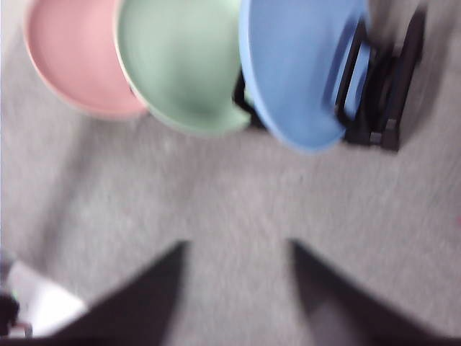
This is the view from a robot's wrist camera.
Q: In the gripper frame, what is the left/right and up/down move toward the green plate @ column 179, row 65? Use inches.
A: Left: 2.6in, up: 2.0in.
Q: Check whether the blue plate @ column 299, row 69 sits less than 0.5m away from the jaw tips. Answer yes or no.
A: Yes.
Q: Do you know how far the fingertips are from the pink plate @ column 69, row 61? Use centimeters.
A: 43.8cm.
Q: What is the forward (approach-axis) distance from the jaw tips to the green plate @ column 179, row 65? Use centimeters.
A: 29.5cm.
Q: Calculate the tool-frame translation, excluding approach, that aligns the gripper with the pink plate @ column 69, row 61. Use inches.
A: Left: 9.0in, up: 2.0in.
